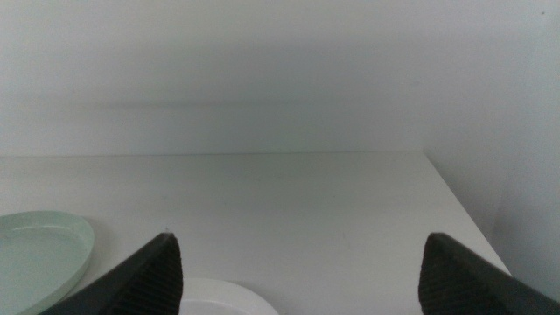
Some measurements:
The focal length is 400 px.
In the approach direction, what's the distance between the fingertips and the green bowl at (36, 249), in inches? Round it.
11 in
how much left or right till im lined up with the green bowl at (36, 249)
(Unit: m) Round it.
0.27 m to the left
